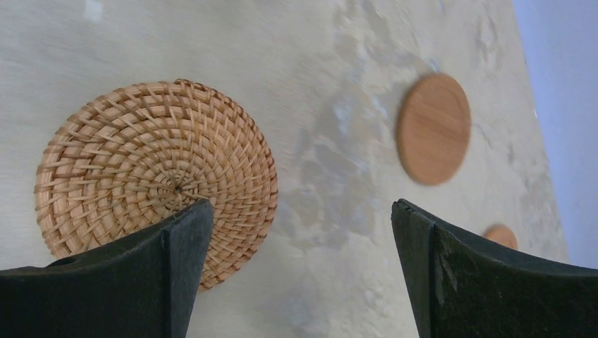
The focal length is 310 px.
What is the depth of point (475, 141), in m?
0.290
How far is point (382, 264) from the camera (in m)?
0.239
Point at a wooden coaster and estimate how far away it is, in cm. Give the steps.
Position in the image: (434, 116)
Edge pixels: (434, 74), (434, 184)
Size in pixels = 184 - 74 = 110 px
Physical size ≈ 8.7 cm
Depth = focal length * physical size / size in pixels = 310 * 8.7 / 110 = 24.5 cm
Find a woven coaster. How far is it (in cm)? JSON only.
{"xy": [161, 147], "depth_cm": 13.8}
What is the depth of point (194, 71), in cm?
15.0
